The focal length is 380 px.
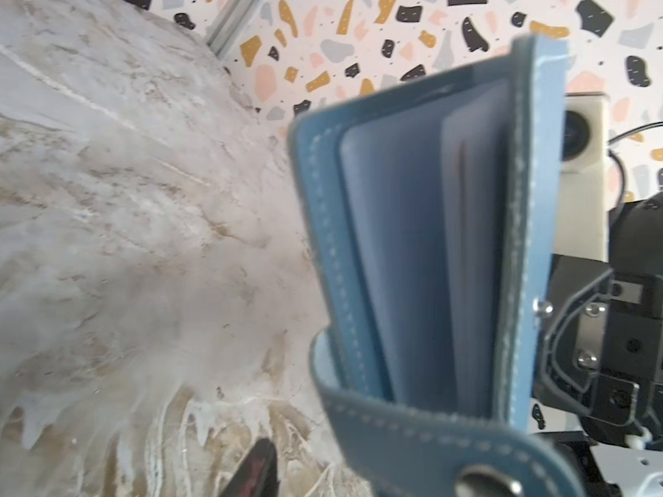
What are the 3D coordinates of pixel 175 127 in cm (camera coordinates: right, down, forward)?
(-18.1, -13.3, 46.3)

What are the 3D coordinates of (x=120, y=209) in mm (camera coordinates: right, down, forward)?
(-174, -30, 332)

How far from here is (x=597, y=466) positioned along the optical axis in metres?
0.30

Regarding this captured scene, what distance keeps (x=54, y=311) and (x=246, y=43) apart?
0.64 meters

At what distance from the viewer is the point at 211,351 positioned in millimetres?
311

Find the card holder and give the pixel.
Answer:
(409,238)

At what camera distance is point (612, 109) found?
0.55m

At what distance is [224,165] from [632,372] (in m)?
0.45

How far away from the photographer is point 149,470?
233 millimetres

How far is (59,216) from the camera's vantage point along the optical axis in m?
0.29

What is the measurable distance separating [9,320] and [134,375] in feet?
0.24

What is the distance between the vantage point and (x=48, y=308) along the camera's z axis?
249mm

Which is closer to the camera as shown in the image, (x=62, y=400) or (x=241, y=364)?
(x=62, y=400)

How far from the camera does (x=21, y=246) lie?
0.26 meters

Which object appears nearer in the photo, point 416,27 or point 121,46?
point 121,46

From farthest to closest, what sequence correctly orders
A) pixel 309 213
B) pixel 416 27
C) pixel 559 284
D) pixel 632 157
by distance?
pixel 416 27, pixel 632 157, pixel 559 284, pixel 309 213

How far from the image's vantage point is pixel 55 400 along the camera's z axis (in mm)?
222

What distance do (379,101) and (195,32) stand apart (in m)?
0.74
